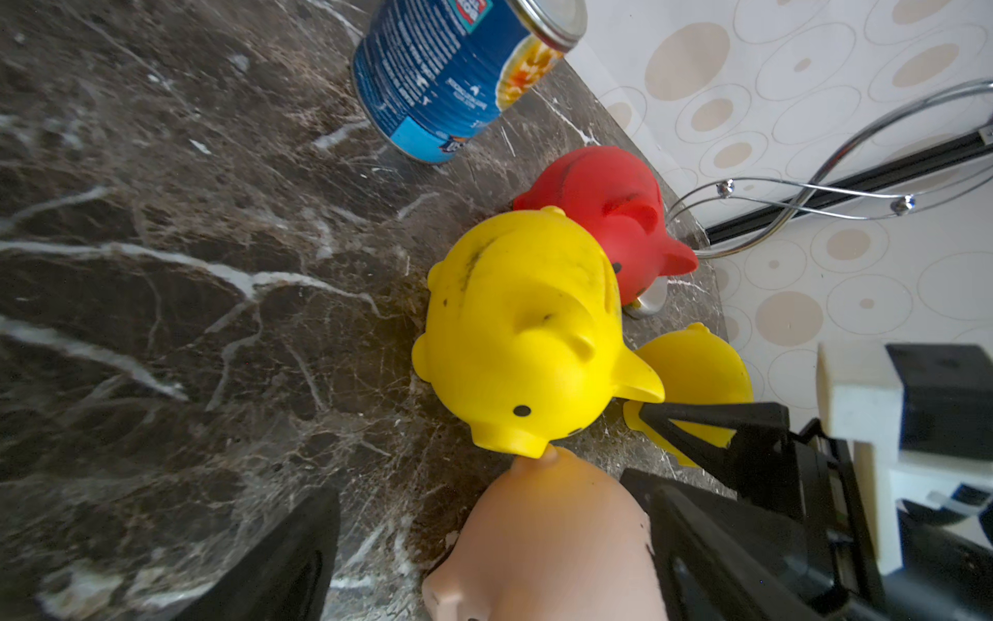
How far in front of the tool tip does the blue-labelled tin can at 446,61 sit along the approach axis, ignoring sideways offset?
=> Roughly 14.2 cm.
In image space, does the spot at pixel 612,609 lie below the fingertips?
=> Yes.
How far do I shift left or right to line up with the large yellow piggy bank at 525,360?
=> 1.3 cm right.
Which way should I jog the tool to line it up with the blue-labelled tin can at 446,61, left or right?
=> Left.
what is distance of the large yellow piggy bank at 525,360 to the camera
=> Roughly 13.6 cm.
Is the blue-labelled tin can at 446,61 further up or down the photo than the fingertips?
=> Up.
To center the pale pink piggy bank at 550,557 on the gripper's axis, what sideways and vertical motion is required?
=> 2.3 cm right and 5.7 cm down.
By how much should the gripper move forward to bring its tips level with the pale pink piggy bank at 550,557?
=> Roughly 2.0 cm.
